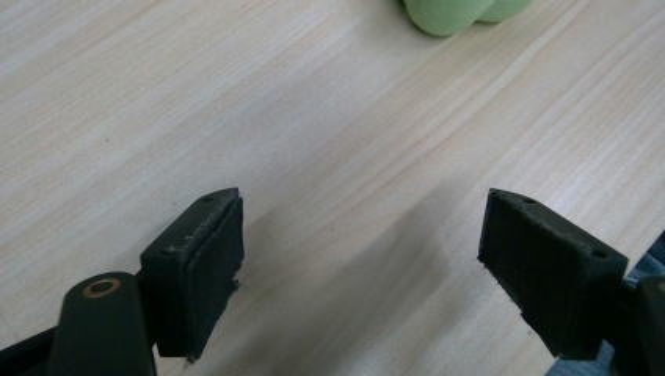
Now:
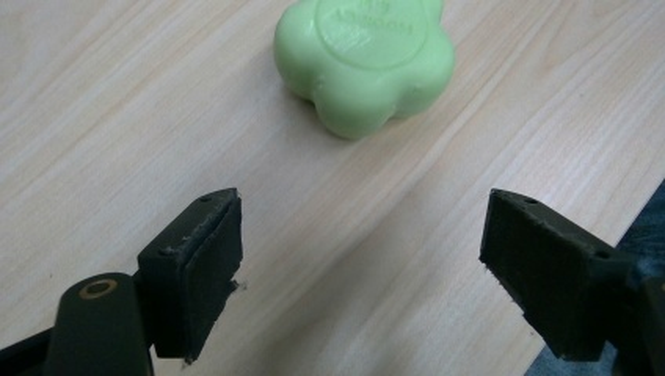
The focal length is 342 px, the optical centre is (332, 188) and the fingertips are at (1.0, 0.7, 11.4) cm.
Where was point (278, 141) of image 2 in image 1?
[358, 33]
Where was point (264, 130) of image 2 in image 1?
[343, 22]
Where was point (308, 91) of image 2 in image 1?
out of view
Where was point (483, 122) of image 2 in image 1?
[570, 42]
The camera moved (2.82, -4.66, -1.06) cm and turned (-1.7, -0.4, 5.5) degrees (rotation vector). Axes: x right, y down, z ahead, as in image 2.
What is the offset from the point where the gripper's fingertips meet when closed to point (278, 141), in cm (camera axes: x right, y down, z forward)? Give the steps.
In image 1: (358, 33)
Lens distortion: small
With the camera's turn undone = (358, 33) rotated by (1.7, 0.4, -5.5) degrees = (345, 19)
Shift in y = 19 - 141 = -122 px
Pixels from centre = 19 - 188 = -169 px
Depth = (focal length * move down - pixels from centre * move ahead) / shift = (342 * (-4.66) - (-169) * (-1.06)) / (-122) = (-1593.72 - 179.14) / (-122) = -1772.86 / (-122) = 14.5 cm
Right of the camera = (x - centre x) * depth / focal length = (278 - 332) * 14.5 / 342 = -2.3 cm
Down from the camera = (y - centre y) * depth / focal length = (141 - 188) * 14.5 / 342 = -2.0 cm
Offset = (right, down, depth) - fingertips = (-2.3, -2.0, 14.5) - (1.0, 0.7, 11.4) = (-3.3, -2.7, 3.1) cm
Between the fingers? no
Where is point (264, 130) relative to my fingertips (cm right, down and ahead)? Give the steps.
In image 1: (343, 22)
Lens distortion: small
With the camera's turn undone = (343, 22) rotated by (1.7, 0.4, -5.5) degrees = (329, 9)
Shift in y = 9 - 130 = -121 px
Pixels from centre = 9 - 188 = -179 px
Depth = (focal length * move down - pixels from centre * move ahead) / shift = (342 * (-4.66) - (-179) * (-1.06)) / (-121) = (-1593.72 - 189.74) / (-121) = -1783.46 / (-121) = 14.7 cm
Right of the camera = (x - centre x) * depth / focal length = (264 - 332) * 14.7 / 342 = -2.9 cm
Down from the camera = (y - centre y) * depth / focal length = (130 - 188) * 14.7 / 342 = -2.5 cm
Offset = (right, down, depth) - fingertips = (-2.9, -2.5, 14.7) - (1.0, 0.7, 11.4) = (-3.9, -3.2, 3.3) cm
Between the fingers? no
